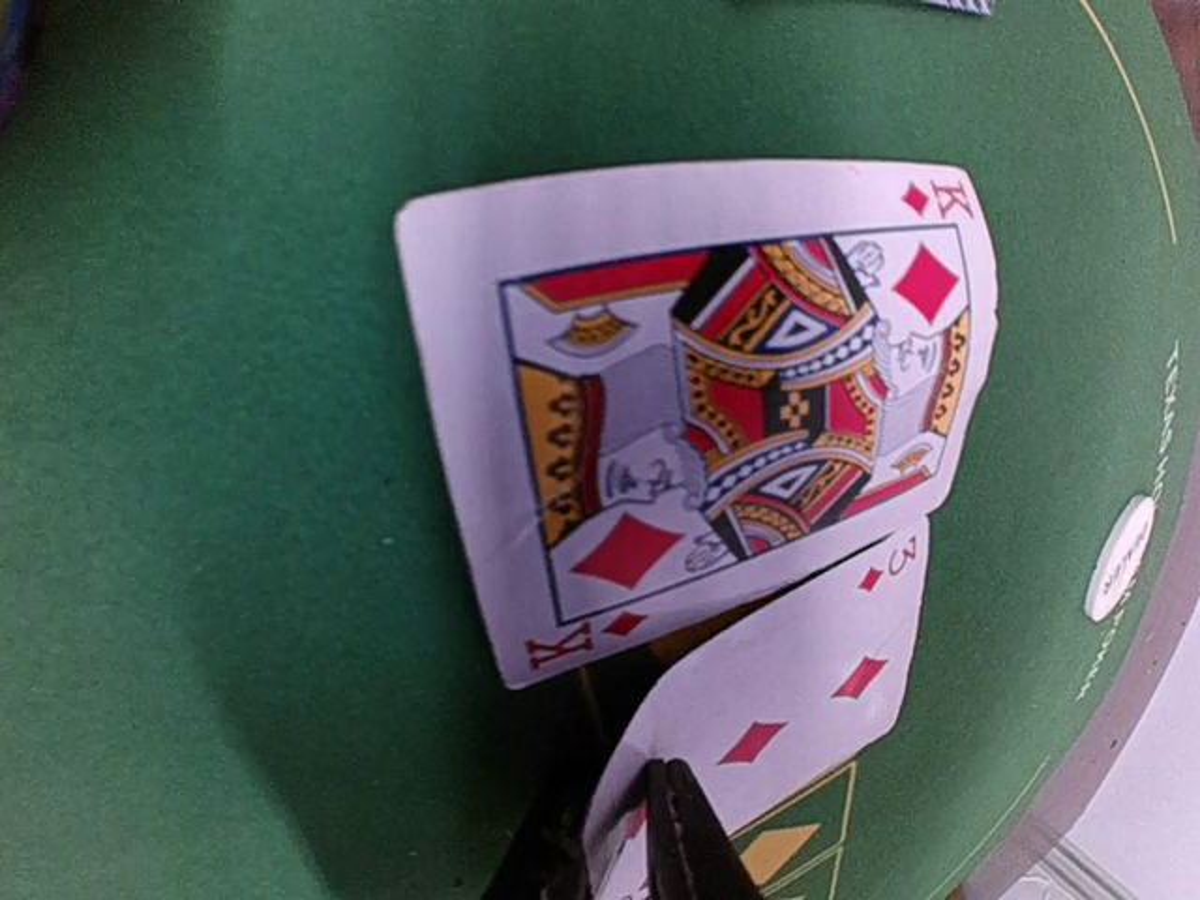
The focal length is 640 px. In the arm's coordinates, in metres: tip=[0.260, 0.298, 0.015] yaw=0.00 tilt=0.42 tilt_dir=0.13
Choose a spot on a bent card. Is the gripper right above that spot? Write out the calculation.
Bent card: pixel (705, 374)
Where the gripper would land: (610, 773)
Gap right in the image ~ 0.011 m
Gap up in the image ~ 0.065 m
Image right, in the arm's axes = (cos(yaw), sin(yaw)) = (cos(0.00), sin(0.00)) = (1.000, 0.000)
Image up, in the arm's axes = (-sin(yaw), cos(yaw)) = (0.000, 1.000)
Move = gap right * image right + gap up * image up = 0.011 * (1.000, 0.000) + 0.065 * (0.000, 1.000) = (0.011, 0.065) m
Goal = tip + move = (0.260, 0.298) + (0.011, 0.065) = (0.271, 0.363) m
Length of the move = sqrt(0.011**2 + 0.065**2) = 0.066 m
Lined up (within 0.02 m)? 0.066 >= 0.02, so no
